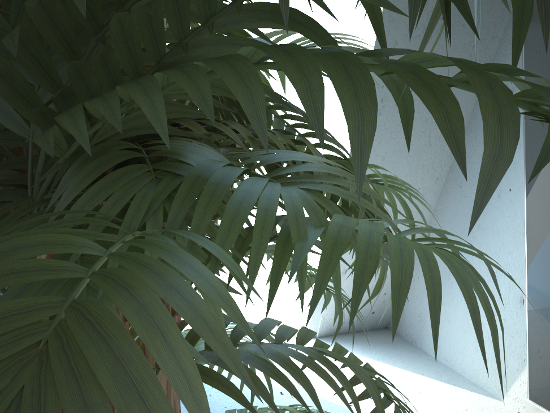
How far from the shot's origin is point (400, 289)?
236 millimetres

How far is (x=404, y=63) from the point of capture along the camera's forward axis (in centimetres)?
19

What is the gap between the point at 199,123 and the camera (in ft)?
1.66

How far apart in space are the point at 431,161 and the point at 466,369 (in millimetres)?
817

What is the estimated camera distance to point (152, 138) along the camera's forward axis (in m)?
0.41

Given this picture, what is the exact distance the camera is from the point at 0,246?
180 millimetres

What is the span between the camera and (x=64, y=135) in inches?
12.7

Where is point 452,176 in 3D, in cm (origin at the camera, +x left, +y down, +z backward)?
(-69, -12, -196)

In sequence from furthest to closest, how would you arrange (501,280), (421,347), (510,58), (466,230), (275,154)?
(421,347)
(466,230)
(501,280)
(510,58)
(275,154)

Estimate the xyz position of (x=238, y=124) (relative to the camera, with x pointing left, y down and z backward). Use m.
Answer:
(0.04, -0.08, -0.49)

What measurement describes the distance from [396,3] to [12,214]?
141 cm

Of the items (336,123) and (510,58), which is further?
(336,123)

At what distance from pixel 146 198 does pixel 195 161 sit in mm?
52

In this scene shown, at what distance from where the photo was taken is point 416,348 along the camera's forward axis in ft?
7.54

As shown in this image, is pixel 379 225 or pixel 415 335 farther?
pixel 415 335

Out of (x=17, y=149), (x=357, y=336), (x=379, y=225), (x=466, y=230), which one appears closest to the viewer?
(x=379, y=225)

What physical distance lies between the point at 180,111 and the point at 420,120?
1579 mm

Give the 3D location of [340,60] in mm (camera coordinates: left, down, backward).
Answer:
(-25, -56, -194)

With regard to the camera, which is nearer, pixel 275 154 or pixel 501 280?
pixel 275 154

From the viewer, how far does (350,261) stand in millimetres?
2204

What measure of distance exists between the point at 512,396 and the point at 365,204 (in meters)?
1.69

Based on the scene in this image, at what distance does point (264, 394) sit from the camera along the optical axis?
393 mm

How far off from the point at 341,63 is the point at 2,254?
14 centimetres
